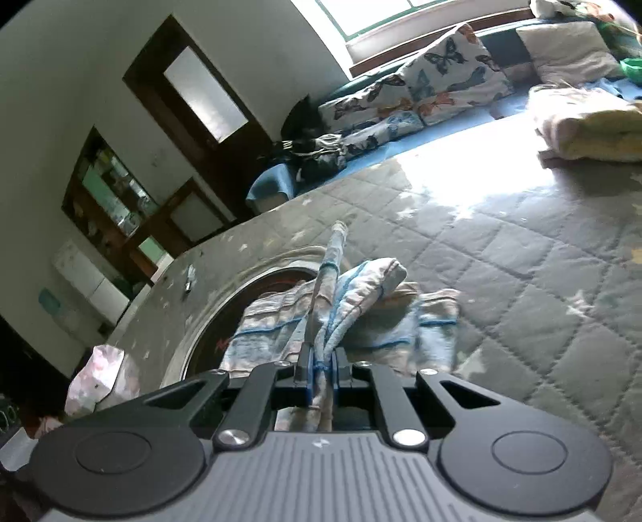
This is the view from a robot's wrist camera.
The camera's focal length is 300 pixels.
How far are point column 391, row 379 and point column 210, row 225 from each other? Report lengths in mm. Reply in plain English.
The distance separating point column 391, row 379 and point column 210, row 225 is roughly 3194 millimetres.
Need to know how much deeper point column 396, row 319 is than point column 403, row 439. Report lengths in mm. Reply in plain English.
Point column 396, row 319 sits deeper in the scene than point column 403, row 439, by 158 millimetres.
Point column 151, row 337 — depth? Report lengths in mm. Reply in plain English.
In camera coordinates, point column 151, row 337 has a depth of 531 millimetres.
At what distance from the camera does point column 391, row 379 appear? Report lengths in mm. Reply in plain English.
The z-distance from the camera to point column 391, row 379 is 88 millimetres.
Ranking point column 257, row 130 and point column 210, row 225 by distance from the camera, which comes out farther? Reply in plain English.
When point column 257, row 130 and point column 210, row 225 are compared by camera distance, the farther is point column 210, row 225.
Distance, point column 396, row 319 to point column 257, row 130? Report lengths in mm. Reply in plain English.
The straight-line distance between point column 396, row 319 and point column 257, row 130 is 2391 millimetres.
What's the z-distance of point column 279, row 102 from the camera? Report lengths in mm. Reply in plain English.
From the viewpoint of this photo, point column 279, row 102 is 1899 millimetres away.
